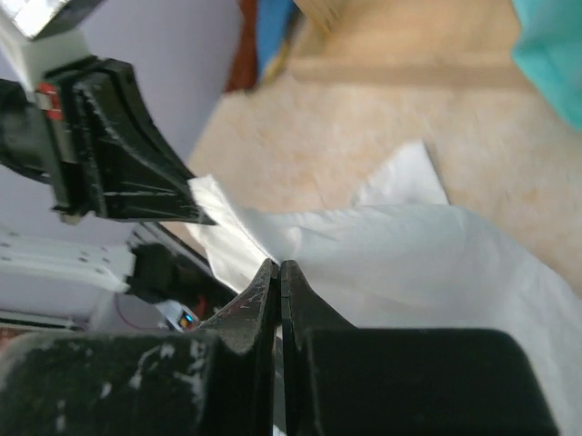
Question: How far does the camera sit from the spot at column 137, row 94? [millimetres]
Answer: ~241 millimetres

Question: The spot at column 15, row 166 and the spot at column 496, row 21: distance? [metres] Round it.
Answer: ~0.61 metres

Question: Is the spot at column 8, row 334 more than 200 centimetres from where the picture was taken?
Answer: No

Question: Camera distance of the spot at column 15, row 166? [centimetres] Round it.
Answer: ~24 centimetres

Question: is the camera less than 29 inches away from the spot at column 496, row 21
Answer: Yes

